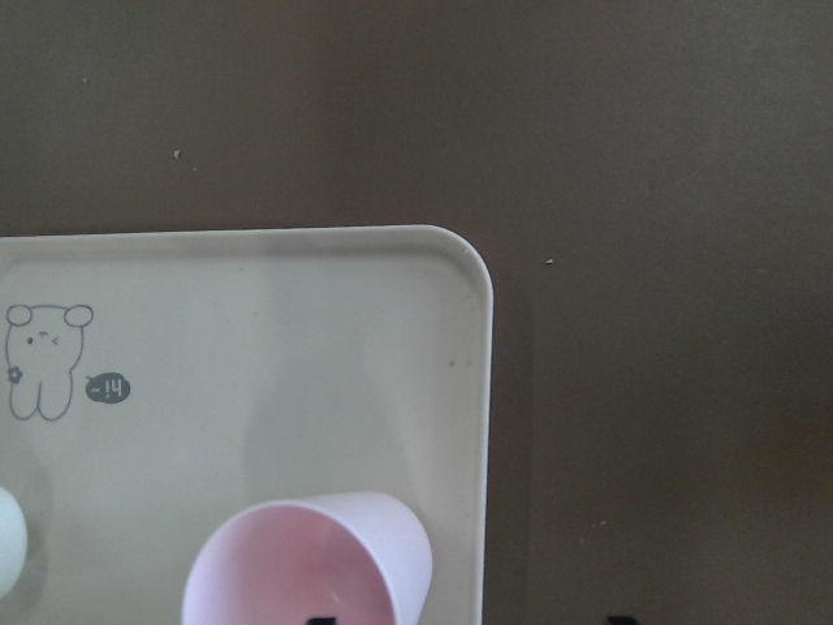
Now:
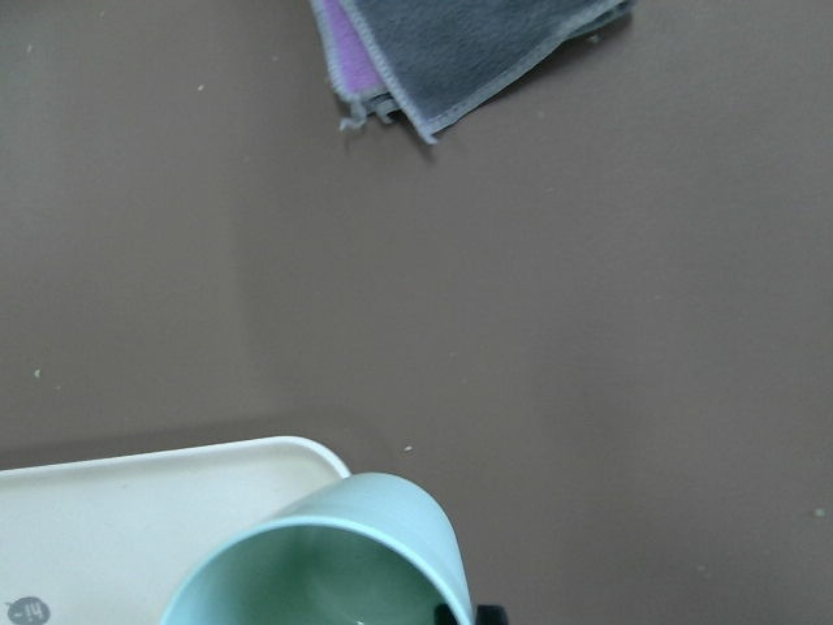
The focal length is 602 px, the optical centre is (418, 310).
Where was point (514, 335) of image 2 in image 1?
[683, 163]
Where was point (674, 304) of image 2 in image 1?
out of view
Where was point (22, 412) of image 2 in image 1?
[152, 188]
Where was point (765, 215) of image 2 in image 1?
out of view
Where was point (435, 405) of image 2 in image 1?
[586, 223]
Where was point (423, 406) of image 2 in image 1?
[573, 223]
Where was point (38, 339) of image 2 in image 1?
[185, 121]
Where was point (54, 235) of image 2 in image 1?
[225, 26]
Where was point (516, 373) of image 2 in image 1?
[678, 199]
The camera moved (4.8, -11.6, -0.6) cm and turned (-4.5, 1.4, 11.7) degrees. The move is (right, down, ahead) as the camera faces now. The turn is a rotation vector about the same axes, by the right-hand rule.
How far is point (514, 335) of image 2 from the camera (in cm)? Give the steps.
Match in image 1: (683, 163)
Lens distortion: small
Without the rotation = (683, 163) rotated by (4.5, -1.4, -11.7) degrees = (632, 63)
Shift in y = 63 - 335 = -272 px
Pixels from centre = 63 - 310 = -247 px
Depth = (focal length · move down - pixels from centre · move ahead) / shift = (602 · (-11.6) - (-247) · (-0.6)) / (-272) = (-6983.2 - 148.2) / (-272) = -7131.4 / (-272) = 26.2 cm
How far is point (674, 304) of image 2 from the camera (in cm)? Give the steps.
Match in image 1: out of view, so can't triangulate
Estimated depth ≈ 24.5 cm
